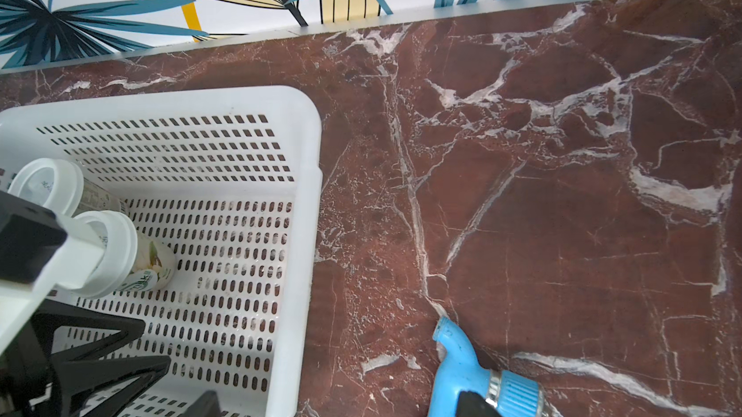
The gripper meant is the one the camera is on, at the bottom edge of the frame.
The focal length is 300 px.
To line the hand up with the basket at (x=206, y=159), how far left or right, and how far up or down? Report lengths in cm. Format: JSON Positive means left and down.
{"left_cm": 12.9, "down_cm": -2.1}
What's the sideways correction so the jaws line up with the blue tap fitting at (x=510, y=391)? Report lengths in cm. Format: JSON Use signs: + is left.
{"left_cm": -11.7}
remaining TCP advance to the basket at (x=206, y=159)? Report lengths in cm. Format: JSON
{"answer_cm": 22.9}
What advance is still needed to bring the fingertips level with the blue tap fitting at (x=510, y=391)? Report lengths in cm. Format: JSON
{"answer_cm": 7.6}
